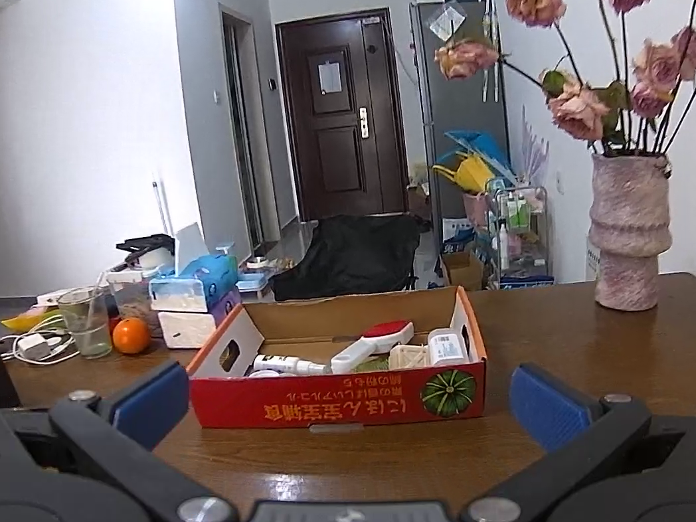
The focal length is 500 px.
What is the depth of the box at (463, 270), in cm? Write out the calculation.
Real size ≈ 21.3 cm
Opposite edges: (443, 270), (483, 270)
Apparent size = 483 - 443 = 40 px
Depth = focal length × real size / apparent size = 500 × 21.3 / 40 = 266.2 cm
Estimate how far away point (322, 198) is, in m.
5.177
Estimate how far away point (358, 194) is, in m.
5.117
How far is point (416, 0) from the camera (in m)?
2.940
